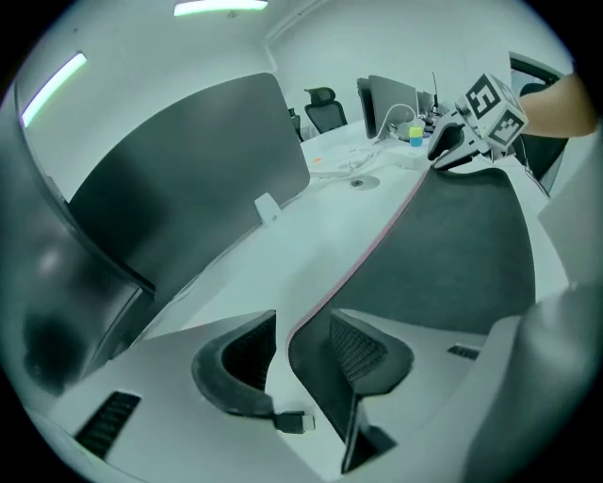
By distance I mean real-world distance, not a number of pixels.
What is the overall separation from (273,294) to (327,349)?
91 millimetres

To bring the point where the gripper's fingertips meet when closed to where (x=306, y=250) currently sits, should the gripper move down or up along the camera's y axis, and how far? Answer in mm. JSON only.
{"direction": "up", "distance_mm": 38}

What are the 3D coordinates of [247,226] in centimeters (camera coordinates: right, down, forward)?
(-10.5, -2.5, 25.8)

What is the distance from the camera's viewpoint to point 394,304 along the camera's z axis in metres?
0.119

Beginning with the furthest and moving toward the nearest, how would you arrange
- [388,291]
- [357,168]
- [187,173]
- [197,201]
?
[357,168], [197,201], [187,173], [388,291]

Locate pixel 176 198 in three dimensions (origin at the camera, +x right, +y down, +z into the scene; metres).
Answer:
(-0.181, -0.060, 0.161)

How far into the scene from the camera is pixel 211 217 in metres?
0.208

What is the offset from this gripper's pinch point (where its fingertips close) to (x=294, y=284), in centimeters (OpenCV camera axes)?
(-1.9, 0.2, 6.5)

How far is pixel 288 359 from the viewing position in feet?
0.376

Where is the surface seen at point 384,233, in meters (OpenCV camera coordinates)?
(0.112, -0.009, 0.178)

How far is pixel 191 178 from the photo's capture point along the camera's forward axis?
16.6cm

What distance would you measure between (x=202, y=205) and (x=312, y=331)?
0.751 ft

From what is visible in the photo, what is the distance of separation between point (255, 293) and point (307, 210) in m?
0.176

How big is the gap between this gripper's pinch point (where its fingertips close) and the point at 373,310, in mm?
64

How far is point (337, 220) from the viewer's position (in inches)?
9.08

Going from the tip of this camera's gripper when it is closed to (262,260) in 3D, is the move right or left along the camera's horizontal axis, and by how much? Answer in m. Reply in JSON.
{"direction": "left", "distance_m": 0.072}

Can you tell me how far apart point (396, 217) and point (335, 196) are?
0.127 metres

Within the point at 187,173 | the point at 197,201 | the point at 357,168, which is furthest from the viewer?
the point at 357,168

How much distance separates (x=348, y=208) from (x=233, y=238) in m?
0.216

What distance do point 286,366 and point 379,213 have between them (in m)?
0.238

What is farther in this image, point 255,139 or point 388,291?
point 255,139

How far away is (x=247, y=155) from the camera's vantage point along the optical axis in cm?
20.5

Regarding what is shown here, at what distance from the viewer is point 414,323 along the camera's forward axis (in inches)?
3.99

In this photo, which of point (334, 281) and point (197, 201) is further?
point (197, 201)

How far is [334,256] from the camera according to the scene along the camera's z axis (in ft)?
0.609

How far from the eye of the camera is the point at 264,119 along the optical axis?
0.634ft

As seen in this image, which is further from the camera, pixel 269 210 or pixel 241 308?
pixel 269 210
